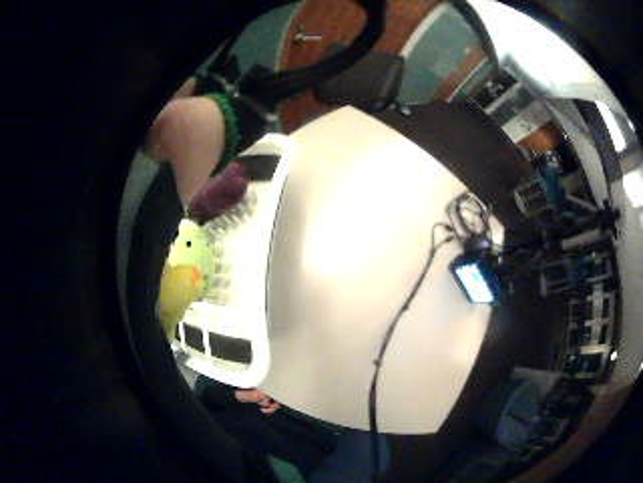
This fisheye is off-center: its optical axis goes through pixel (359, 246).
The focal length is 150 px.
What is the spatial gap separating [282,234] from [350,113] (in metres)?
0.469

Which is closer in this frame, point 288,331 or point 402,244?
point 288,331

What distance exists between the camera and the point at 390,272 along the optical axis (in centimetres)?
30.7

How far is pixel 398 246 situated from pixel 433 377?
332 millimetres

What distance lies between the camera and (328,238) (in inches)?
11.63

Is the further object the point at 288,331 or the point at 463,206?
the point at 463,206

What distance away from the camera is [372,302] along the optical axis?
0.290m

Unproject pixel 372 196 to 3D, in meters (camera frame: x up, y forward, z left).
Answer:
(0.116, 0.339, -0.030)

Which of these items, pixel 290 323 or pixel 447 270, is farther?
pixel 447 270

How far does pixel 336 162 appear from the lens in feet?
1.124

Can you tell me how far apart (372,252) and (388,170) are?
0.228m

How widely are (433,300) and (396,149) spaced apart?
425 mm

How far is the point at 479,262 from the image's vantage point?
0.812ft

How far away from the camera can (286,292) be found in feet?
0.832

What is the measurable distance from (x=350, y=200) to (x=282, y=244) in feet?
0.555

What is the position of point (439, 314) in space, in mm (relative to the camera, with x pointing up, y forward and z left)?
(-158, 309, -184)

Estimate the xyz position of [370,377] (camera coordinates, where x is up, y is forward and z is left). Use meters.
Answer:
(-0.271, 0.250, -0.023)

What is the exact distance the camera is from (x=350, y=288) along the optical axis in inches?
11.06

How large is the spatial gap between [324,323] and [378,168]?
1.237 feet

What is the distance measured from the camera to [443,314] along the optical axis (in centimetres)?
31.0

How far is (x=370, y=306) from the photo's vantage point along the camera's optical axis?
0.944 ft
